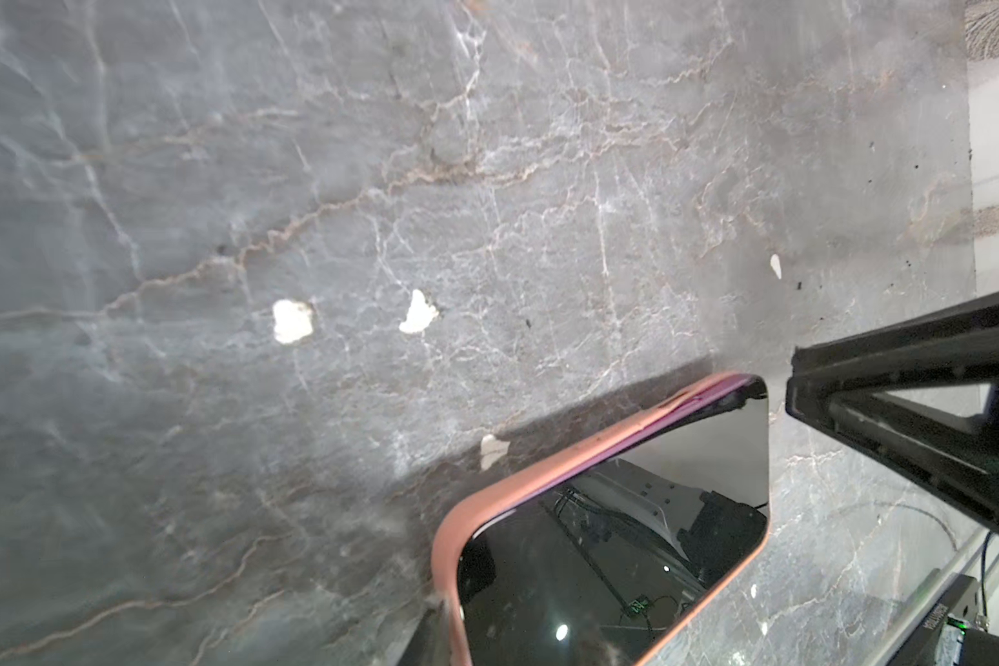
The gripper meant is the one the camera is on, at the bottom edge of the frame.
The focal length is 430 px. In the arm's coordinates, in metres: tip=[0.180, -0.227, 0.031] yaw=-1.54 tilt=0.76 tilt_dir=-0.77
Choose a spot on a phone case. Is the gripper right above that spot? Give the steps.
Phone case: pixel (444, 570)
Going straight down, the gripper lands at: (475, 608)
Error right in the image ≈ -0.007 m
Error up in the image ≈ 0.009 m
Image right, in the arm's axes = (cos(yaw), sin(yaw)) = (cos(-1.54), sin(-1.54)) = (0.031, -1.000)
Image up, in the arm's axes = (-sin(yaw), cos(yaw)) = (1.000, 0.031)
Move = error right × image right + error up × image up = -0.007 × (0.031, -1.000) + 0.009 × (1.000, 0.031) = (0.009, 0.007) m
Goal = tip + move = (0.180, -0.227) + (0.009, 0.007) = (0.189, -0.220) m
Distance to move = √(0.009² + 0.007²) = 0.011 m
Lined up (within 0.02 m)? 0.011 < 0.02, so yes
